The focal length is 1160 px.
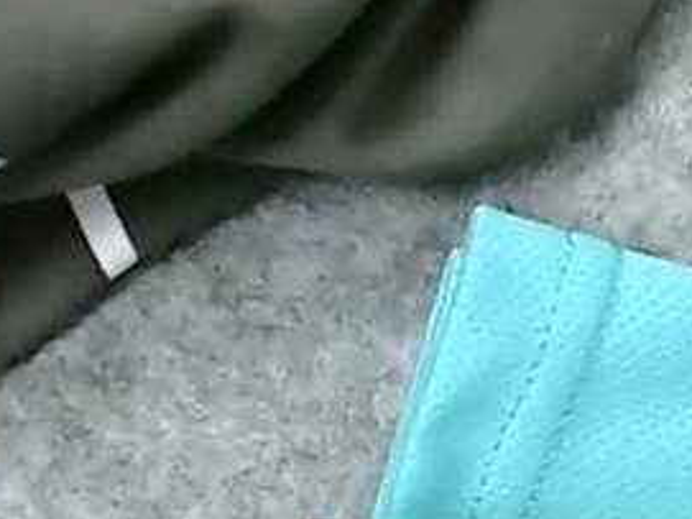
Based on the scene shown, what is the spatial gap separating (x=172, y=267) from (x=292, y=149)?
3.1 centimetres

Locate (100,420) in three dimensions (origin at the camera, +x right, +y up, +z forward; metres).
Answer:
(-0.032, -0.021, 0.151)

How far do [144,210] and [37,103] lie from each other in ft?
0.114

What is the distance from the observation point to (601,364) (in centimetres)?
13.8

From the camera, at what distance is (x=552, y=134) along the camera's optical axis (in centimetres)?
15.5

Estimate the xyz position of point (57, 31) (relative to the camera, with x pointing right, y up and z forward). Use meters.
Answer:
(-0.027, 0.021, 0.113)

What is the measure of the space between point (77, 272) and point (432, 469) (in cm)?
5.1

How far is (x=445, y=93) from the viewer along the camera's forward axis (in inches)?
5.34

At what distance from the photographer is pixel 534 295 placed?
13.7 centimetres

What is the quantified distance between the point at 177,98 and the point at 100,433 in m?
0.052

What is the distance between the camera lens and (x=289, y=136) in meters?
0.132

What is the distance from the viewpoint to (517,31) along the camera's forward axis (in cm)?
13.4

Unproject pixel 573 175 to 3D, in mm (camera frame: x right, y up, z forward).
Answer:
(30, 11, 154)

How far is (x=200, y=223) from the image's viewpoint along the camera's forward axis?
153 millimetres

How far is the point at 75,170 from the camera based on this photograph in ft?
0.411

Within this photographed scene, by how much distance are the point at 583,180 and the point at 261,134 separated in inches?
1.84

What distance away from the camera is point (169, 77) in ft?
0.390
